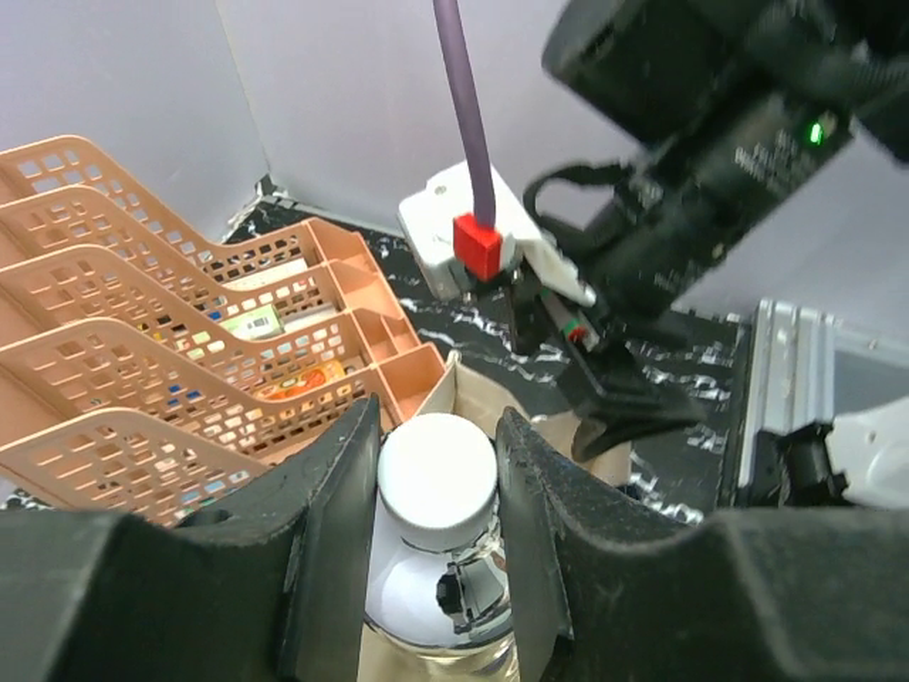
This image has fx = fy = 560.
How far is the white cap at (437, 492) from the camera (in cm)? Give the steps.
Real size ≈ 3.1 cm
Endpoints: (437, 414), (437, 550)
Size in pixels = 550 - 414 = 136 px
Depth = focal length * real size / size in pixels = 560 * 3.1 / 136 = 12.8 cm
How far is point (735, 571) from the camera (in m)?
0.033
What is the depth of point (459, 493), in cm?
12.1
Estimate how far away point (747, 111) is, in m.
0.206
